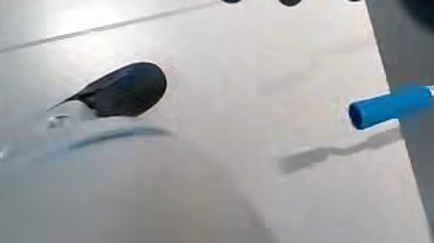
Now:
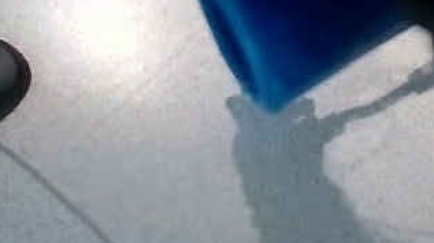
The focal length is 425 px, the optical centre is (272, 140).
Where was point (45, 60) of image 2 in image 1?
[180, 91]
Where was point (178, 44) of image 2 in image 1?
[255, 98]
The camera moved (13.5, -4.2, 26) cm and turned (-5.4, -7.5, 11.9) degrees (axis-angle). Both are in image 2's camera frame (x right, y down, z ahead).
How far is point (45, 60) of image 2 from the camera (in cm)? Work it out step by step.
Same point in image 1: (180, 91)
Lens distortion: small
With the camera's turn undone = (180, 91) rotated by (5.4, 7.5, -11.9) degrees = (224, 66)
Disparity in x = 224 − 45 = 179 px
Pixels from centre = 224 − 272 = -48 px
Depth = (focal length × move right − pixels from centre × move ahead) ÷ disparity = (425 × 13.5 − (-48) × 26) ÷ 179 = (5737.5 − (-1248)) ÷ 179 = 6985.5 ÷ 179 = 39.0 cm
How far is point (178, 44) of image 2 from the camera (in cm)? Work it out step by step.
Same point in image 1: (255, 98)
Lens distortion: small
With the camera's turn undone = (255, 98) rotated by (5.4, 7.5, -11.9) degrees = (298, 56)
Disparity in x = 298 − 178 = 120 px
Pixels from centre = 298 − 272 = 26 px
Depth = (focal length × move right − pixels from centre × move ahead) ÷ disparity = (425 × 13.5 − 26 × 26) ÷ 120 = (5737.5 − 676) ÷ 120 = 5061.5 ÷ 120 = 42.2 cm
